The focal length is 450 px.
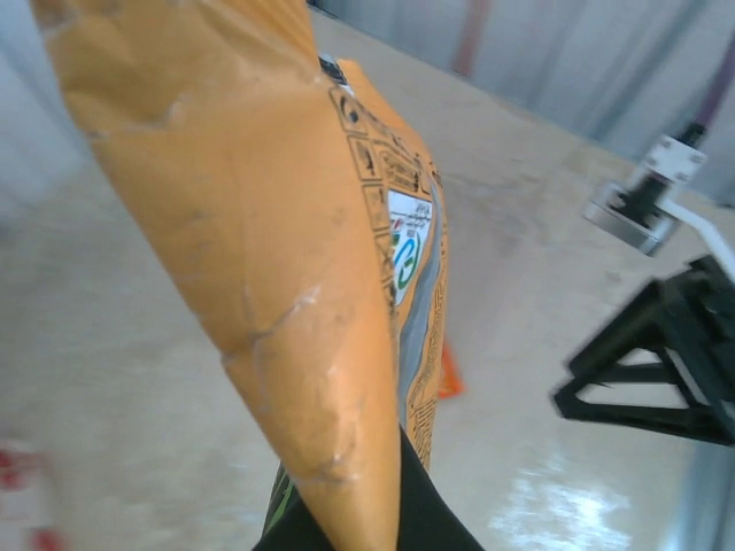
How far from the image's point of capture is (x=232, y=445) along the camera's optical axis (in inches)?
15.45

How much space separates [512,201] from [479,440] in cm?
27.4

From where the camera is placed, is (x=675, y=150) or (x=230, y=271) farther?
(x=675, y=150)

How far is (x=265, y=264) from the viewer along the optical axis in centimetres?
6.0

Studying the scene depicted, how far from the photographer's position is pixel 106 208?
0.493m

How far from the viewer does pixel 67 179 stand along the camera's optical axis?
506 millimetres

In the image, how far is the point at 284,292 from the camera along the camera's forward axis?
6.2 centimetres

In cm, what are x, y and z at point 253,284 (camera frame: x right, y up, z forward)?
(-1.5, -0.2, 6.0)

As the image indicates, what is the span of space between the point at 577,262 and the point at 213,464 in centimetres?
42.2

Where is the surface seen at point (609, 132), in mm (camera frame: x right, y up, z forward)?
(344, 195, 619)

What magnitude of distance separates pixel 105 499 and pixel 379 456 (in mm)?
406

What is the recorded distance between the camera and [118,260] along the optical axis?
466 mm

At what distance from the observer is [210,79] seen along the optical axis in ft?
0.188

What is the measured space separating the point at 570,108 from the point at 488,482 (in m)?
0.511

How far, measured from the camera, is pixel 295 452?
0.205ft

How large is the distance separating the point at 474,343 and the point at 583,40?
0.408m

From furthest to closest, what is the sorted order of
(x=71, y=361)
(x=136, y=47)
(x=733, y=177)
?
(x=733, y=177) > (x=71, y=361) > (x=136, y=47)

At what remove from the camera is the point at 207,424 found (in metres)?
0.399

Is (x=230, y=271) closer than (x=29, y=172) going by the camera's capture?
Yes

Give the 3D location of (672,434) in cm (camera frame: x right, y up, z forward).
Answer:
(14.7, -7.7, 21.1)

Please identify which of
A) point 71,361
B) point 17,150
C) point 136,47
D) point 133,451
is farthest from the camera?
point 17,150

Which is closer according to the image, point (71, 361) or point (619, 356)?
point (619, 356)

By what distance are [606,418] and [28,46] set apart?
55.1 cm
